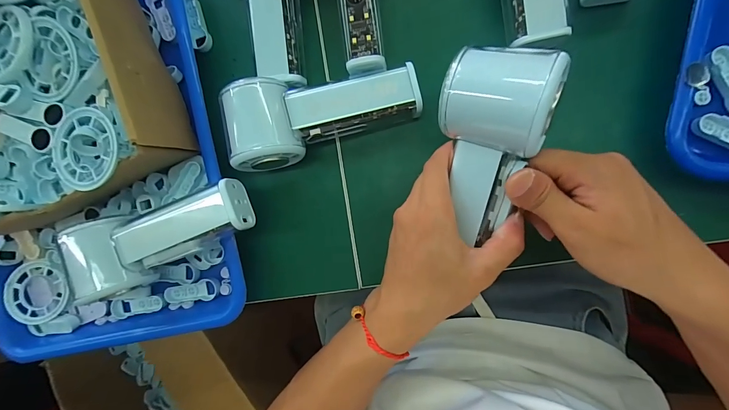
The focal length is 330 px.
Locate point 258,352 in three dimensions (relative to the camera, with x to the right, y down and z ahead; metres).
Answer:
(-0.172, 0.240, 0.543)

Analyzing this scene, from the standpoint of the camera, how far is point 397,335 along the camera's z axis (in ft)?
0.741

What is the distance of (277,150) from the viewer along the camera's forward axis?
25.0cm

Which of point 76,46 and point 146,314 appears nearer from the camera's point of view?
point 76,46

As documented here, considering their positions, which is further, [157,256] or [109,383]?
[109,383]

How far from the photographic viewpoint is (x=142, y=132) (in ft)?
0.764

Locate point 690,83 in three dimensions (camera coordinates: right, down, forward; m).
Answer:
(0.214, -0.079, 0.219)

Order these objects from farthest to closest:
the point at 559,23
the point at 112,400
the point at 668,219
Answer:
the point at 112,400, the point at 559,23, the point at 668,219

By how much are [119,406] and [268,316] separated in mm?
402

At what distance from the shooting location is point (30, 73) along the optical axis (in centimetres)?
24.4

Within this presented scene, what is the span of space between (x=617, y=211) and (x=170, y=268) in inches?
13.24

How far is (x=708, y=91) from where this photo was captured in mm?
236

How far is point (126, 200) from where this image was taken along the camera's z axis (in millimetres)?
299

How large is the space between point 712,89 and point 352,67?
257mm

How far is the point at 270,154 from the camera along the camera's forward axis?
0.249m

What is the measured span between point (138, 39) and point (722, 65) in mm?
424

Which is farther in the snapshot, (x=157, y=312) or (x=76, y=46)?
(x=157, y=312)

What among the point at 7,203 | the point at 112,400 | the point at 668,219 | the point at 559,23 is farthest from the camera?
the point at 112,400

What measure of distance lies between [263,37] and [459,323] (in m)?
0.313

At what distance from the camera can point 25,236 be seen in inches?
12.60

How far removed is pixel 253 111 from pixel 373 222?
0.131 m

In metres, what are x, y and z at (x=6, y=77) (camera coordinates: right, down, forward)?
(-0.260, -0.093, 0.242)

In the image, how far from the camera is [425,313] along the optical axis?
0.221 m
